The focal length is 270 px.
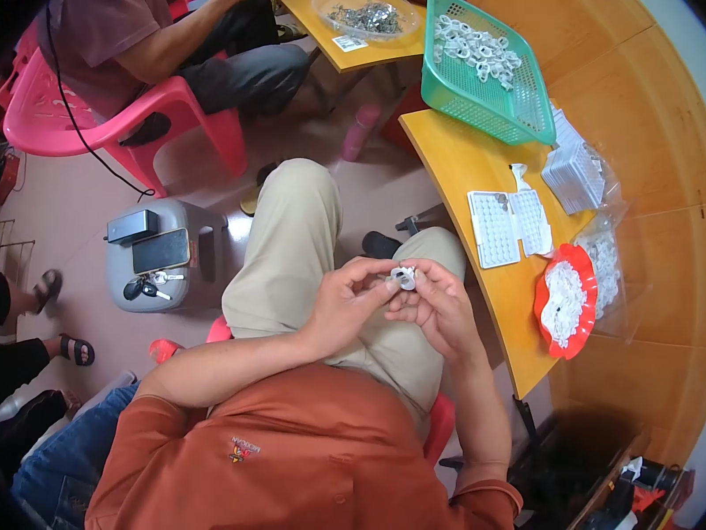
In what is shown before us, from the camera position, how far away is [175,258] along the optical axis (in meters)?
0.477

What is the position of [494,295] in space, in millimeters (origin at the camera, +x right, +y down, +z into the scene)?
(246, 53, 426)

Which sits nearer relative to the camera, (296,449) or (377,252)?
(296,449)

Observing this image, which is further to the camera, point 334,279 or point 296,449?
point 334,279

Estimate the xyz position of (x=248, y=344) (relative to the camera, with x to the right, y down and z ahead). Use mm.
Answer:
(-122, 91, 289)

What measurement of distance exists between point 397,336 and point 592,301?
0.476 m

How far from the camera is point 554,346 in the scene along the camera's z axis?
0.400 meters

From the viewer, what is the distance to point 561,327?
0.424 metres

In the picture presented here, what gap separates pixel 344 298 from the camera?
299mm

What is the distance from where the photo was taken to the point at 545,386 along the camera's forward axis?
104.2cm

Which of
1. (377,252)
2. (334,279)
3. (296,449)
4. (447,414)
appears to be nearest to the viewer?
(296,449)

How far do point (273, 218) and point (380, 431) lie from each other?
313 millimetres

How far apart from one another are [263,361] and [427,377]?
0.295m

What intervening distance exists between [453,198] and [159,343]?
93.9cm

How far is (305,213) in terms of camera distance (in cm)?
39.1

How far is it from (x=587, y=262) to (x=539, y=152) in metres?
0.276

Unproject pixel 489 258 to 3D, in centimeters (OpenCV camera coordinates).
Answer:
(22.7, -1.1, 41.5)

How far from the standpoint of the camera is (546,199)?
1.602ft

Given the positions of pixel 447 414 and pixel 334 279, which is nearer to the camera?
pixel 334 279

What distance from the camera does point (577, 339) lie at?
0.417m

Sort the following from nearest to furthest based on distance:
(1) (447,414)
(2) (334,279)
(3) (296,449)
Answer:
(3) (296,449) → (2) (334,279) → (1) (447,414)

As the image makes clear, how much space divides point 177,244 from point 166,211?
0.353 ft

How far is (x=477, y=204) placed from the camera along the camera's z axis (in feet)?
1.366
